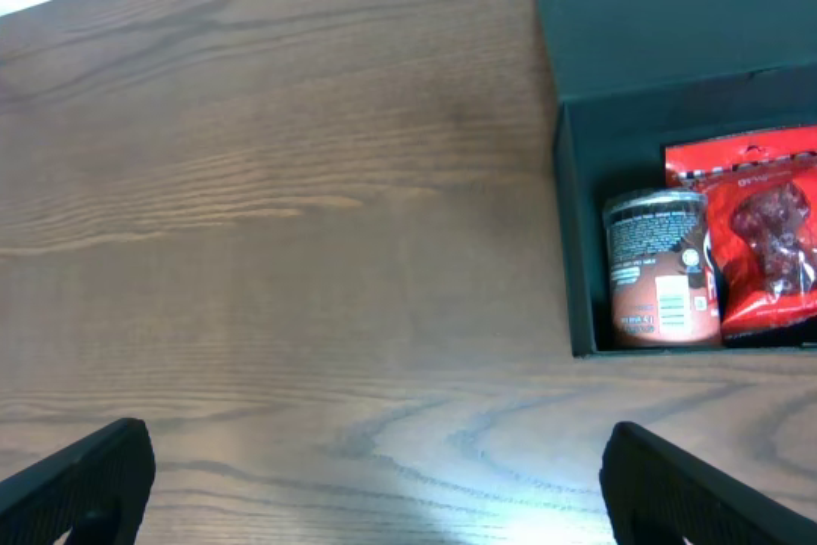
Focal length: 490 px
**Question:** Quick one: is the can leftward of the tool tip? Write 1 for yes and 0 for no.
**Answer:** 0

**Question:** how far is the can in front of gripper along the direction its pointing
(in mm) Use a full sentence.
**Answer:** The approach-axis offset between the TCP and the can is 216 millimetres.

